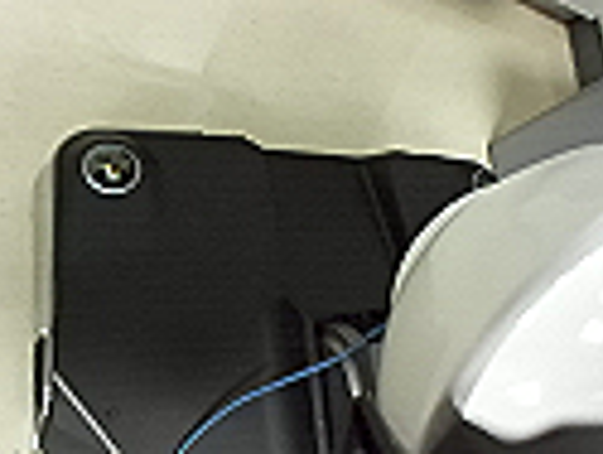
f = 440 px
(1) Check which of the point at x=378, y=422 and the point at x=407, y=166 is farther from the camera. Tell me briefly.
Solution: That would be the point at x=407, y=166.
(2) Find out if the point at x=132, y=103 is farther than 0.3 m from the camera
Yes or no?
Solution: Yes
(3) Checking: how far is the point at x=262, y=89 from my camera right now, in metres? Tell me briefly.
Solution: It's roughly 0.904 m from the lens.
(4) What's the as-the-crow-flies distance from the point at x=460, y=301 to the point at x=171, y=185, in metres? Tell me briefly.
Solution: 0.400 m or so.
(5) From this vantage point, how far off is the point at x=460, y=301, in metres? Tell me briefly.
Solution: Roughly 0.138 m.
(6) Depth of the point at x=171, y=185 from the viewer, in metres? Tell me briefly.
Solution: Somewhere near 0.482 m.
